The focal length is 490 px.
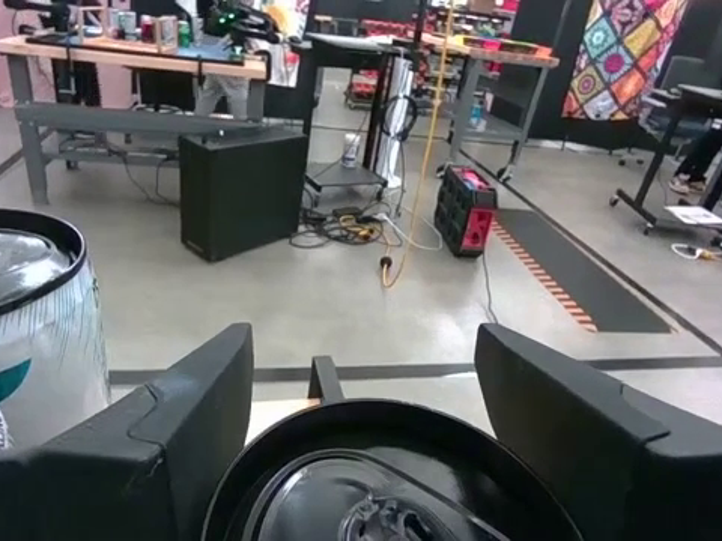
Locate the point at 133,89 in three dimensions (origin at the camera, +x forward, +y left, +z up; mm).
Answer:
(2592, 1252, 995)

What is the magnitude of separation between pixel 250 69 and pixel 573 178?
10.325 ft

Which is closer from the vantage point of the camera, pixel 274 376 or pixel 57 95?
pixel 274 376

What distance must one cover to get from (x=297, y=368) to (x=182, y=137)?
3.698 feet

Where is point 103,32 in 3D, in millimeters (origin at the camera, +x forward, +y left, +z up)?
(2370, 1306, 1206)

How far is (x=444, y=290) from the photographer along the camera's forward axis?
241.3cm

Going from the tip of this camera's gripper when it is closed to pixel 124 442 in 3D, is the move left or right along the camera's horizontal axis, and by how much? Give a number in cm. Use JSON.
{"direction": "left", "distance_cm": 3.3}

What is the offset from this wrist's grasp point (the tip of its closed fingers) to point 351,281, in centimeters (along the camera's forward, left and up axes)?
(224.9, 5.6, -3.6)

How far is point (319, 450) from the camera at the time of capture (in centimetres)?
8.9

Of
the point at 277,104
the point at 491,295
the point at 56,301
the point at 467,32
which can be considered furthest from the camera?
the point at 467,32

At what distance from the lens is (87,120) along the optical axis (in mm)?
2311

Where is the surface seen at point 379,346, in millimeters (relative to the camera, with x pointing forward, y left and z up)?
(1964, -71, -302)

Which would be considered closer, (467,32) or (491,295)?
(491,295)

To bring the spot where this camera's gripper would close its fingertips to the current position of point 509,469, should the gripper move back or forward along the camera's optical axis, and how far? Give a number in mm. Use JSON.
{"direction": "back", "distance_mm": 21}

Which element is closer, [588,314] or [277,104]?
[588,314]

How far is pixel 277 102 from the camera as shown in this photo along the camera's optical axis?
2924 mm

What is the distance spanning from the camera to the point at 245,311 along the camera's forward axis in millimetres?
2025

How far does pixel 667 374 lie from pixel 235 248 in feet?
6.496

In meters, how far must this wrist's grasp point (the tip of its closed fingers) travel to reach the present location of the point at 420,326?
2.038

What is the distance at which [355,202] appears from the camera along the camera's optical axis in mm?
3198

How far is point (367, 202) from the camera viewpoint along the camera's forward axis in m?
3.216

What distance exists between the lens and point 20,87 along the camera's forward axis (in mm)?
2212

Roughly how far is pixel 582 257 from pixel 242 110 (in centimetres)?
213.7

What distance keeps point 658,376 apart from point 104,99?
3035 millimetres

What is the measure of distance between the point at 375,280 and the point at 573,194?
233.3 cm

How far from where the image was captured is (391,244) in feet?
9.111

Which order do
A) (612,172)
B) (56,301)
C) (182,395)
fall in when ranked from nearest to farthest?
1. (182,395)
2. (56,301)
3. (612,172)
